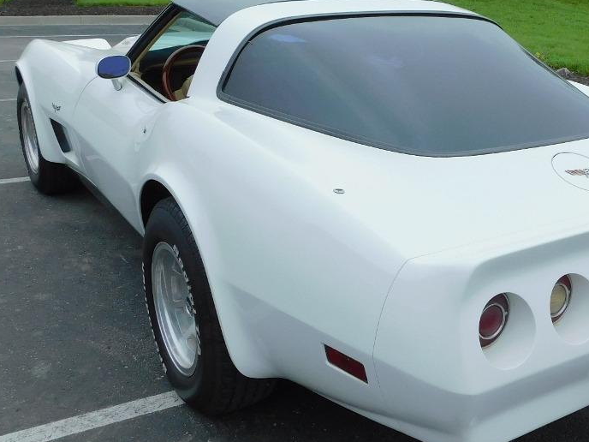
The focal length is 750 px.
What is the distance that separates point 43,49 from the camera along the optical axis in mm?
5065

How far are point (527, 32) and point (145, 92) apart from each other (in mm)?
13375

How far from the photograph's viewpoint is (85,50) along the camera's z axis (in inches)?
189

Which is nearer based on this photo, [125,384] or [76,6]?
[125,384]

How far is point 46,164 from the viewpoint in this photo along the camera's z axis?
5169 mm

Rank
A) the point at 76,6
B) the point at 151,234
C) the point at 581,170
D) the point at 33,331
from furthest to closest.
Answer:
the point at 76,6
the point at 33,331
the point at 151,234
the point at 581,170

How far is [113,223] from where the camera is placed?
4.83 meters

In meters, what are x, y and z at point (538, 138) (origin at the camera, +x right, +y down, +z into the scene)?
(0.88, -0.30, 2.63)

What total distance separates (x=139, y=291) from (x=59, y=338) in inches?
21.3

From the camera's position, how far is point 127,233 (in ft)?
15.4

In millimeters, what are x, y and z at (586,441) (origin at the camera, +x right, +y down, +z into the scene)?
(1059, 800, 2680)

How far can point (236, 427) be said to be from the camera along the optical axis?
9.23 feet

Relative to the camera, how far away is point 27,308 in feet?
12.5

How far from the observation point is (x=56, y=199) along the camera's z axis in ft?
17.6

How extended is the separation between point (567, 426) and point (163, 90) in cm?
252

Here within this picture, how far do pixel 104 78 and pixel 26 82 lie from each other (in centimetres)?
159

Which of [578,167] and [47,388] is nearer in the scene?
[578,167]

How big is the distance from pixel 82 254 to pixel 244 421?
6.34 feet

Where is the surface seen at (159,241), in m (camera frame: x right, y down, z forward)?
(-0.50, 0.07, 2.91)

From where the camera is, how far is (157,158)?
9.94ft

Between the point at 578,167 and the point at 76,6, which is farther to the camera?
the point at 76,6

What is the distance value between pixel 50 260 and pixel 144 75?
45.0 inches

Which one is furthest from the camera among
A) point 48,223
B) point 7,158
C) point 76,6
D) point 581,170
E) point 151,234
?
point 76,6
